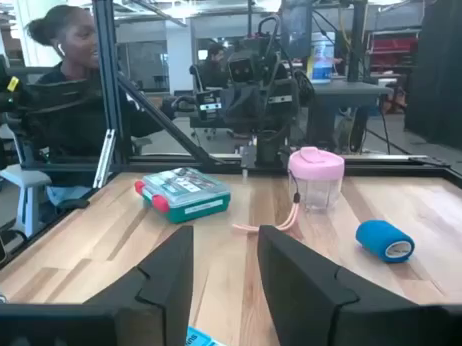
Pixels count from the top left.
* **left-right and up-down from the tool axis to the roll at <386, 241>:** right 228 millimeters, then down 154 millimeters
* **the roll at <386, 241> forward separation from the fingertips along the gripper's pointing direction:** 255 millimeters
